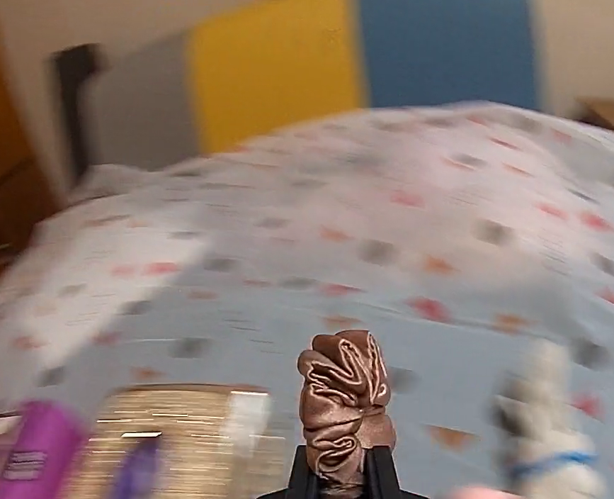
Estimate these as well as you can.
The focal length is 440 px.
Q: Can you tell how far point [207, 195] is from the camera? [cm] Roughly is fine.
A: 80cm
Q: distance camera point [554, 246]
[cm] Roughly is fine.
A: 41cm
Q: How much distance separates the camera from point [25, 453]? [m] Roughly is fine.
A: 0.20m
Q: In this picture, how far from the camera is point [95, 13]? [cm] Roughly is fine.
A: 114cm
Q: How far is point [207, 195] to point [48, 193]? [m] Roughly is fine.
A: 1.11m
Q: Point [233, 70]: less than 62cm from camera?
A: no
